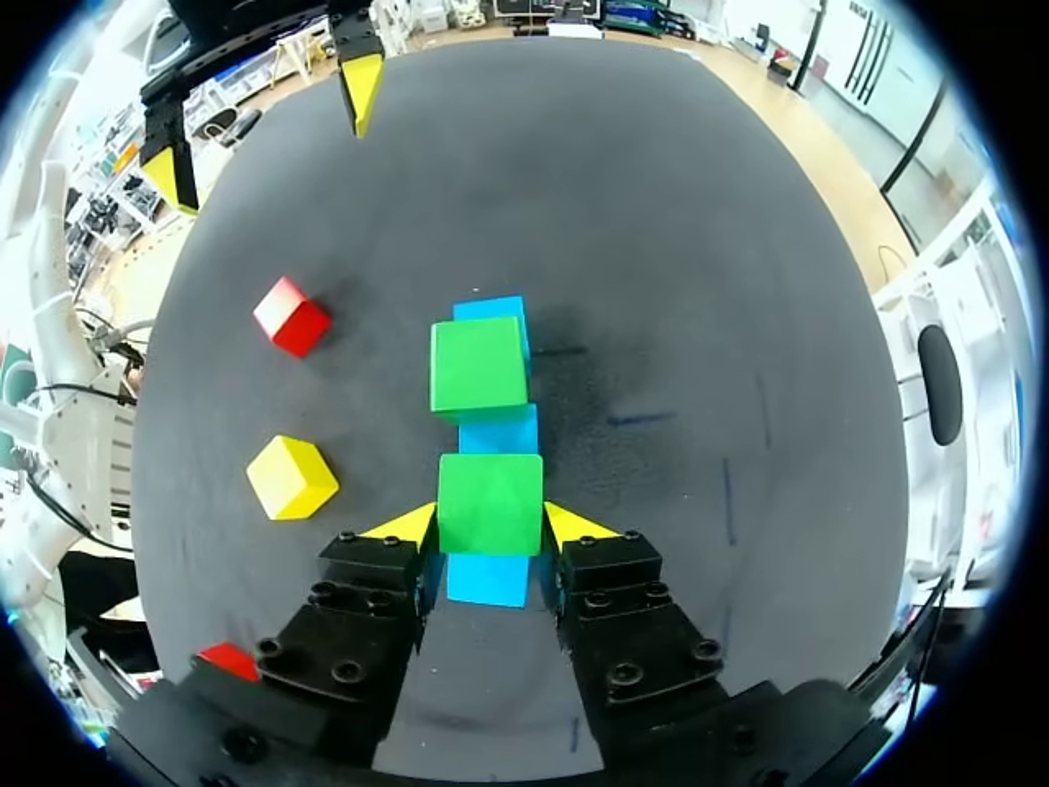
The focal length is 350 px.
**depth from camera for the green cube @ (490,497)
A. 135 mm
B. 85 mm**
B

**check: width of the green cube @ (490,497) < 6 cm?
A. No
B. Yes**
B

